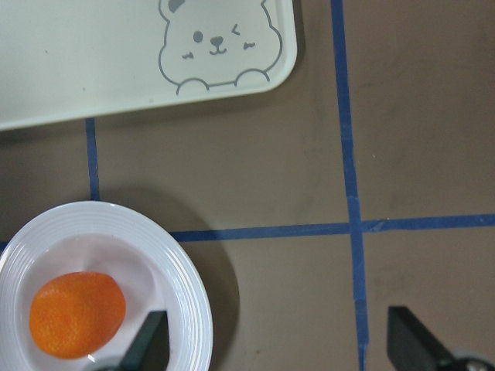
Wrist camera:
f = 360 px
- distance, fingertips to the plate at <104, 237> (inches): 8.8
